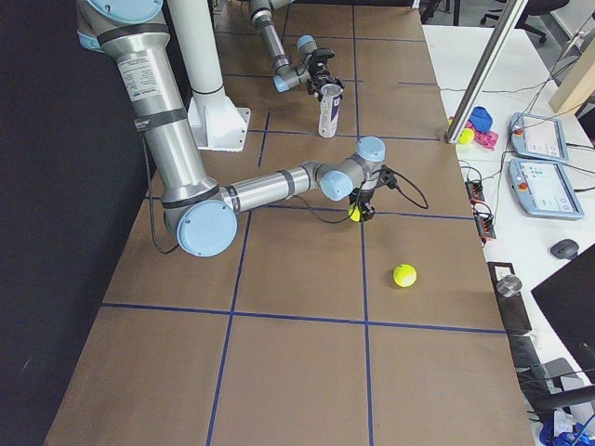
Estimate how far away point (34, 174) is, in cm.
83.2
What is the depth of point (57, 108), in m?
0.881
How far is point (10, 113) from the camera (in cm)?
73.9
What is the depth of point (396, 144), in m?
1.442
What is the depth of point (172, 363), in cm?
94.1
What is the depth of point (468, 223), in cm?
120.5
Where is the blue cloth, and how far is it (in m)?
(482, 120), 1.648 m
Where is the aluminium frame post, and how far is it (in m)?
(511, 16), 1.019 m
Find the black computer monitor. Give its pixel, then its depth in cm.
(567, 298), 88.2 cm
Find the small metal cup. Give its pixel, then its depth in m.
(510, 285), 1.083 m
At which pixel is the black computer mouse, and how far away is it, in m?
(567, 249), 1.230 m
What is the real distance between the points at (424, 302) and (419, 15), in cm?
184.5
